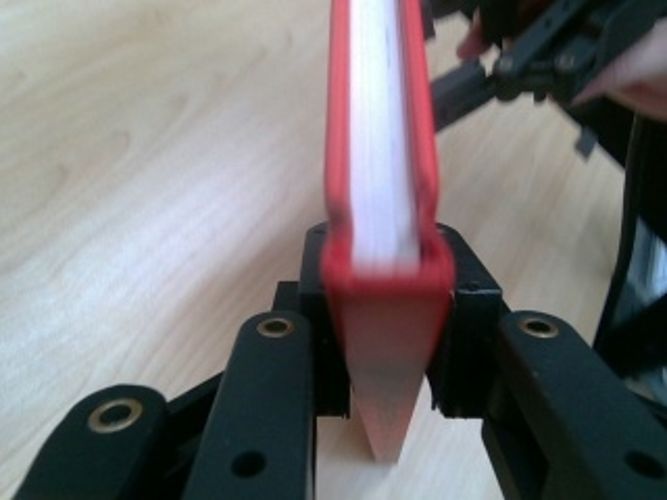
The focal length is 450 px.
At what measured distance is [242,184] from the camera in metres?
0.29

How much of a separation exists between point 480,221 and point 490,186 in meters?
0.04

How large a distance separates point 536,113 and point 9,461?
0.51 metres

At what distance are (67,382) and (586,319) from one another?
0.37 m

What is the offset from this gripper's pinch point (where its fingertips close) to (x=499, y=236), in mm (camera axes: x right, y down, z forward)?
(126, -13, 260)

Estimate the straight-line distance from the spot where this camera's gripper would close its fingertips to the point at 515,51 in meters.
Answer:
0.12

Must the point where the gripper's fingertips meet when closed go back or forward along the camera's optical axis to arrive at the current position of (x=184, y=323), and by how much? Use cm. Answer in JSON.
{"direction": "forward", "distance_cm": 13.1}

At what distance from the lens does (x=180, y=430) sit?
0.07 metres

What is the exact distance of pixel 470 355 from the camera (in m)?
0.08

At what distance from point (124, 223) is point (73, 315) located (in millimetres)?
56

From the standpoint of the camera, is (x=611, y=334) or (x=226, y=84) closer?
(x=226, y=84)

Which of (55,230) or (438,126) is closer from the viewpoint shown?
(438,126)

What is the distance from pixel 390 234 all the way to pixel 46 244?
225mm

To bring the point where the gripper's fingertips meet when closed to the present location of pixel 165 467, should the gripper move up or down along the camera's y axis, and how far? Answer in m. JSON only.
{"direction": "down", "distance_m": 0.026}

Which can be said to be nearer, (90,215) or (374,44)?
(374,44)

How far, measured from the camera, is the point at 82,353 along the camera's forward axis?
21.7cm

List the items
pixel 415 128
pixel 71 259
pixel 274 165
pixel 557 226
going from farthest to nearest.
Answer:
pixel 557 226 → pixel 274 165 → pixel 71 259 → pixel 415 128

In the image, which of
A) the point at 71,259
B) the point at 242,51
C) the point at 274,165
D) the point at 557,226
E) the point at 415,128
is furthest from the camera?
the point at 557,226

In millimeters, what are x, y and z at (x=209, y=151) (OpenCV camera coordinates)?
(-80, -64, 292)

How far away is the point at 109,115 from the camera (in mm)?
273

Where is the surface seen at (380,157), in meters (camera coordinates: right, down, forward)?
(0.007, -0.014, 0.071)

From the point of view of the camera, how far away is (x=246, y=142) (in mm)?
307

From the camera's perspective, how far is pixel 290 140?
324 millimetres

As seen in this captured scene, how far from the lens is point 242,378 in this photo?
2.47 inches

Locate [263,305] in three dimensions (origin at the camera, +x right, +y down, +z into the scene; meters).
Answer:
(-0.041, 0.032, 0.266)

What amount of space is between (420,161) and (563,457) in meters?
0.04

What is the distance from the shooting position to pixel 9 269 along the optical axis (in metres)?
0.22
